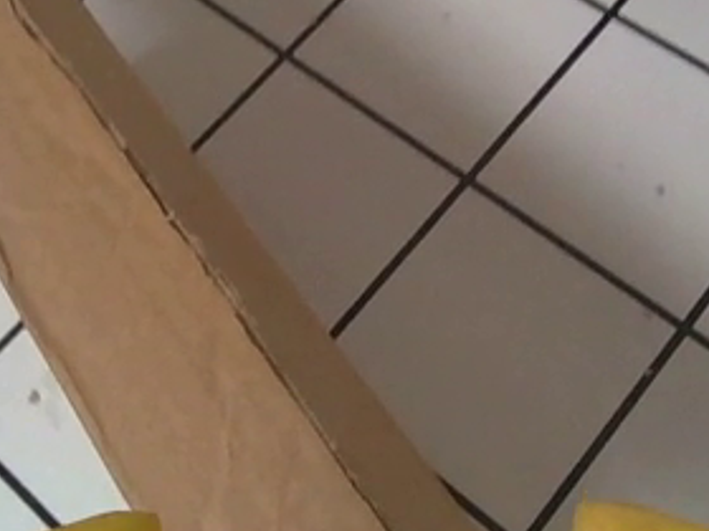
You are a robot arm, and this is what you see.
please estimate depth for the surface at (527,286) -> 0.381 m from the camera.
Looking at this photo, is the surface at (193,324) or the surface at (530,395) farther from where the picture was taken? -> Looks like the surface at (530,395).
Determine whether the surface at (629,130) or the surface at (327,380) is closer to the camera. -> I'd say the surface at (327,380).
I want to know how far the surface at (636,218) is from the camera. -> Roughly 0.386 m.
Less than 0.2 m between the lens and the surface at (596,120)? Yes or no? -> no
how far the surface at (596,120) from the surface at (636,218) -> About 0.046 m.
